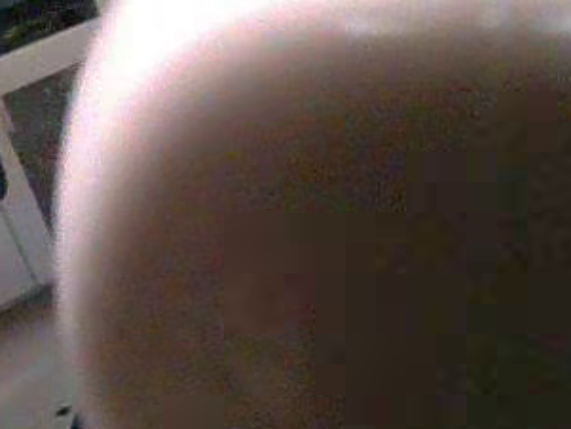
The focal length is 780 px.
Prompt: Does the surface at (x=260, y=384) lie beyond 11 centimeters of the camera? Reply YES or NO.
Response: NO

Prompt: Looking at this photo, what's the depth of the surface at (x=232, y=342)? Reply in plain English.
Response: 6.4 centimeters.

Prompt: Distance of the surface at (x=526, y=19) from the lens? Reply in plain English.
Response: Approximately 5.8 centimeters.

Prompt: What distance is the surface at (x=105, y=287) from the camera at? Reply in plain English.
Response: The camera is 7.0 centimeters from the surface at (x=105, y=287).

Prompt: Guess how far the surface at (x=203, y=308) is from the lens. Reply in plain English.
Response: Approximately 6.5 centimeters.

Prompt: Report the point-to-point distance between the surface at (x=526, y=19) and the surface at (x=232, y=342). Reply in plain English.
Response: About 3.4 centimeters.

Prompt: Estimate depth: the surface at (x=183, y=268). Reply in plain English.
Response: It's roughly 6.4 centimeters from the lens.

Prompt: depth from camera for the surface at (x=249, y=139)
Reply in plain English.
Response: It's 6.1 centimeters away.

